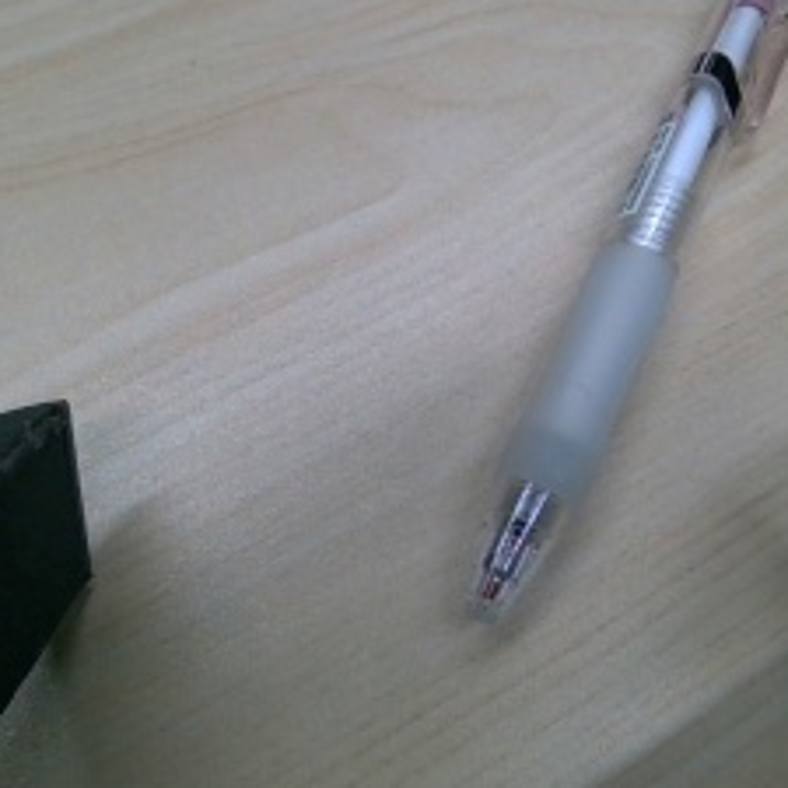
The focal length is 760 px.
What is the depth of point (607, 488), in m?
0.102
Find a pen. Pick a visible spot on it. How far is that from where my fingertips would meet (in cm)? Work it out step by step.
Where the fingertips would meet: at (450, 446), depth ≈ 11.4 cm
Pen: at (562, 436), depth ≈ 9.5 cm
Ahead = object depth - fingertip depth = 9.5 - 11.4 = -1.9 cm
Right of the fingertips ≈ 1.2 cm
Down from the fingertips ≈ -0.3 cm
Total distance = √(ahead² + right² + down²) = √((-1.9)² + 1.2² + (-0.3)²) = 2.3 cm
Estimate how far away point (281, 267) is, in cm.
11.8
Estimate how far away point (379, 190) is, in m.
0.125
